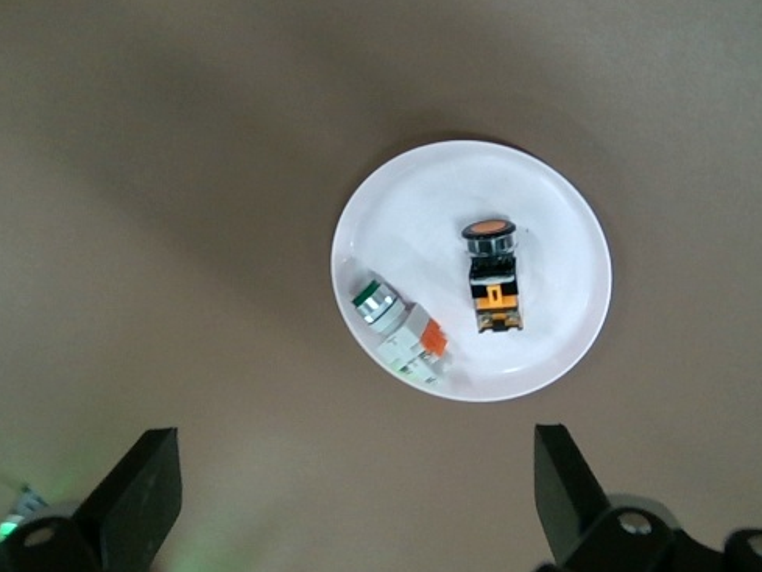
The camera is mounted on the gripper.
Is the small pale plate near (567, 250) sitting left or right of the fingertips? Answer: right
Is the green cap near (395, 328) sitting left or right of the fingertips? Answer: right
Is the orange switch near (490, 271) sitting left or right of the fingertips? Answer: right
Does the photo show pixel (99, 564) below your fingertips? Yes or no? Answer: yes
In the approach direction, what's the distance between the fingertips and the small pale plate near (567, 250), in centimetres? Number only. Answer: 22.3
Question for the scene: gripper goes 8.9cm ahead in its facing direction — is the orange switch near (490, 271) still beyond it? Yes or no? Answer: yes
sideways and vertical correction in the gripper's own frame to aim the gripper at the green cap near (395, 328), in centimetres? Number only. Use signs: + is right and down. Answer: 1.2, 4.4
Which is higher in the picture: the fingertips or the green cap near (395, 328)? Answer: the green cap near (395, 328)
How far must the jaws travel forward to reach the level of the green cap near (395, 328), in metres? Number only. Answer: 0.244
